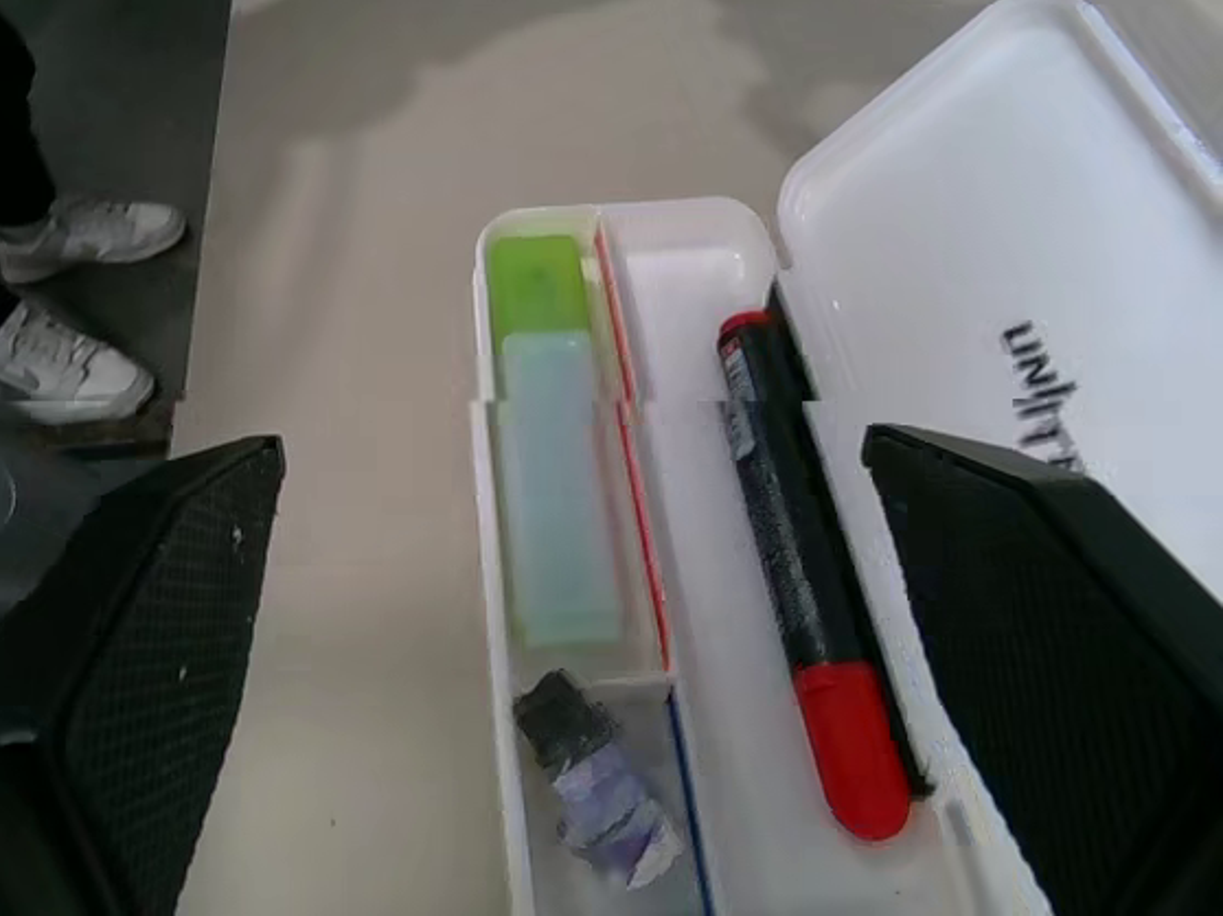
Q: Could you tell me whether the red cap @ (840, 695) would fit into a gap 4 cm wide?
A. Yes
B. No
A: A. Yes
